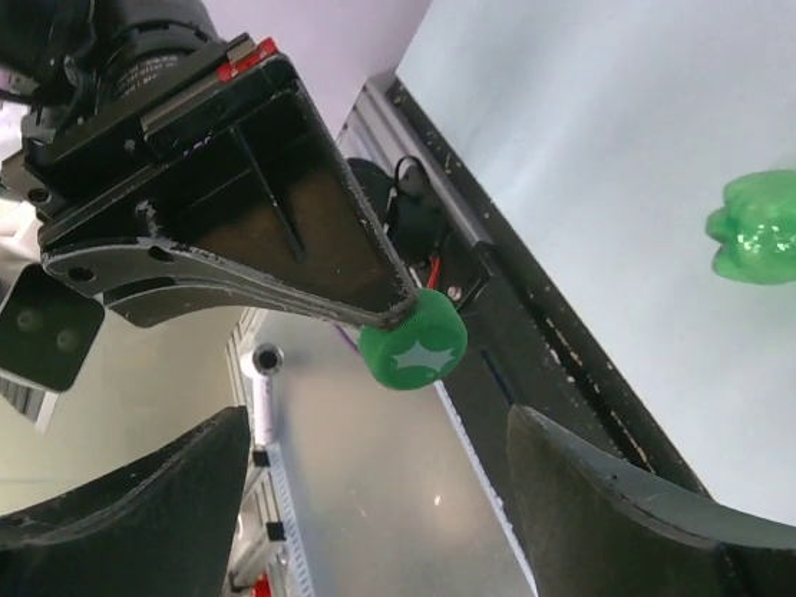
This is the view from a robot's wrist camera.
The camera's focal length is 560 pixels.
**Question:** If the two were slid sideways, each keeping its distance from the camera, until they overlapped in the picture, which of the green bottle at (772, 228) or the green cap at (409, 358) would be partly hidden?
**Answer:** the green bottle

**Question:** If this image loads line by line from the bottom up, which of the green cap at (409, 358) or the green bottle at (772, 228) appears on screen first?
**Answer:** the green cap

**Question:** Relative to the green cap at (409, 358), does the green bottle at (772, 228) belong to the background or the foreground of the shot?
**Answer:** the background

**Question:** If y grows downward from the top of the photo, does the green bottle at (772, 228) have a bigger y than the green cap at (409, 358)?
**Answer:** no

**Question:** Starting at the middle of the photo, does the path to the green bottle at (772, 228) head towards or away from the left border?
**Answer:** away from

